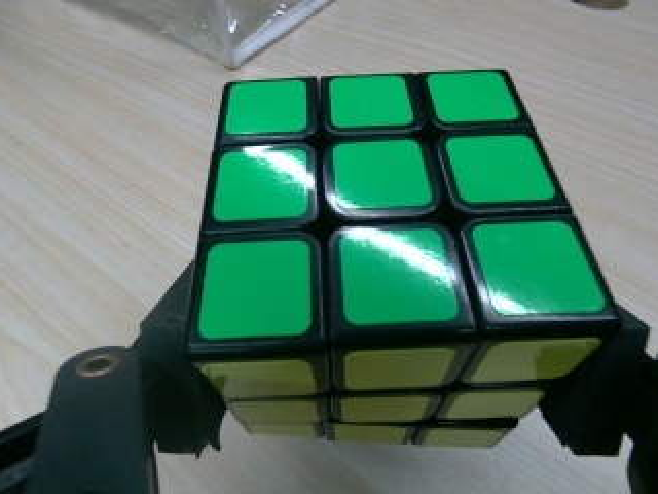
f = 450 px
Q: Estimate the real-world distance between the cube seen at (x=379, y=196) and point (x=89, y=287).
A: approx. 15.8 centimeters
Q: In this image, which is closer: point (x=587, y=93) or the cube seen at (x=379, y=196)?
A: the cube seen at (x=379, y=196)
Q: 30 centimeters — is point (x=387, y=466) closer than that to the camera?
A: yes
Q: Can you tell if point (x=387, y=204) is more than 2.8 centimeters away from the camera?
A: yes
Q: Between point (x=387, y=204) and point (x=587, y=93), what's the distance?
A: approx. 27.3 centimeters
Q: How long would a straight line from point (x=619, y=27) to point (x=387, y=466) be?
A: approx. 35.8 centimeters
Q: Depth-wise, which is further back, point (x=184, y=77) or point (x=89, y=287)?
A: point (x=184, y=77)
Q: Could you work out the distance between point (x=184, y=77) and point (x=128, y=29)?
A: approx. 8.0 centimeters
